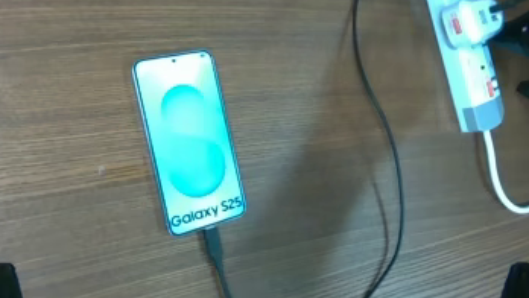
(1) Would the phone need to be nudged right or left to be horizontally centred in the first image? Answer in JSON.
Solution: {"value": "right"}
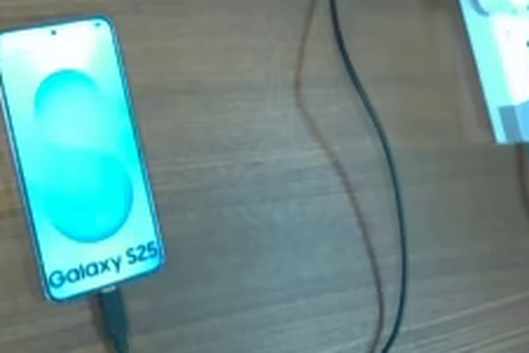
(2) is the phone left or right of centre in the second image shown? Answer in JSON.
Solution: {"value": "left"}
